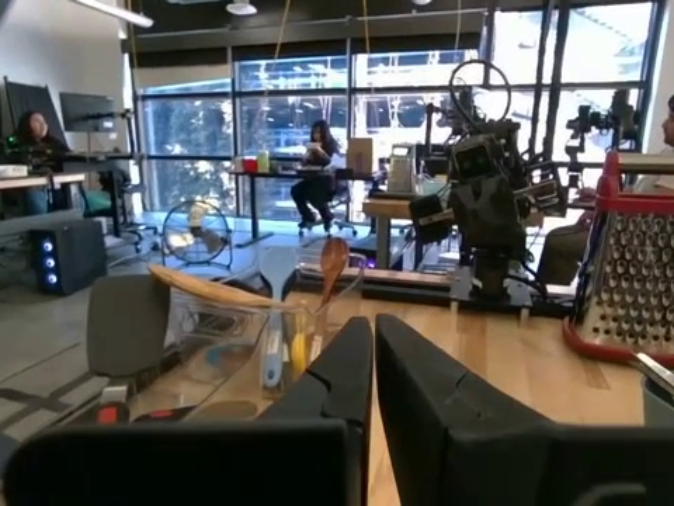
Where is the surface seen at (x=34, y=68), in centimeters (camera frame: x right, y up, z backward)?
(-287.1, 175.2, -426.7)

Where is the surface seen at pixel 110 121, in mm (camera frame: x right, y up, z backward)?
(-2025, 1172, -4033)

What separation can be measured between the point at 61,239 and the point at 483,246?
11.012 feet

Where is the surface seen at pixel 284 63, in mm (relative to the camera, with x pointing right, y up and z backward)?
(-588, 2105, -5074)

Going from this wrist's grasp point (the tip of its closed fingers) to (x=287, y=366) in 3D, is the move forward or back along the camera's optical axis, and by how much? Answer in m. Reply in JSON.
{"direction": "forward", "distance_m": 0.400}

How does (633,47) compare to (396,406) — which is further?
(633,47)

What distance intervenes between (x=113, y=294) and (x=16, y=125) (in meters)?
4.054

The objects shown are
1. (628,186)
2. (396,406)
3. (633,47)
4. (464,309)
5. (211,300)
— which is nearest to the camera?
(396,406)

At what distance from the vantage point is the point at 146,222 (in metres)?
4.822

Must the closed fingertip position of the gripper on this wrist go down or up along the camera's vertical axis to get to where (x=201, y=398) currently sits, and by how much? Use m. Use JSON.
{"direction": "down", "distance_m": 0.135}

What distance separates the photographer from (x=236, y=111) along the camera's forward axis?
5285 millimetres

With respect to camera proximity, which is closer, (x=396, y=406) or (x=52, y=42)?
(x=396, y=406)

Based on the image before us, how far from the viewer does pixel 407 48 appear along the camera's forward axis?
15.479 feet

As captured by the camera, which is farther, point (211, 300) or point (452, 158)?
point (452, 158)

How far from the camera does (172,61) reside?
5374 millimetres

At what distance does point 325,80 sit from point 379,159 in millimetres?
1191

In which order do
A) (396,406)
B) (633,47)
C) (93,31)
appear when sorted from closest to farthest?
(396,406) → (633,47) → (93,31)

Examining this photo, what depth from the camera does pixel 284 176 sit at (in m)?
4.624

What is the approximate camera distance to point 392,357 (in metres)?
0.084

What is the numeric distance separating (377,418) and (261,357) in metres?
0.154

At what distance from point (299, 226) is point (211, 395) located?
4.538 meters

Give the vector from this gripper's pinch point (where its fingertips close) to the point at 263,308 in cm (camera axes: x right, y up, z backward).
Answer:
(-8.9, -4.0, -38.1)

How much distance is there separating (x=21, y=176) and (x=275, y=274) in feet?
11.034

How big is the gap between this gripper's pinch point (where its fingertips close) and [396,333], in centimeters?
1.7

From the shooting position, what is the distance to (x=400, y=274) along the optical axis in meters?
0.933

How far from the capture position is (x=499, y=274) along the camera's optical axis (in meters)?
0.726

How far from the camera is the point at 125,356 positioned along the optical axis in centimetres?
41.2
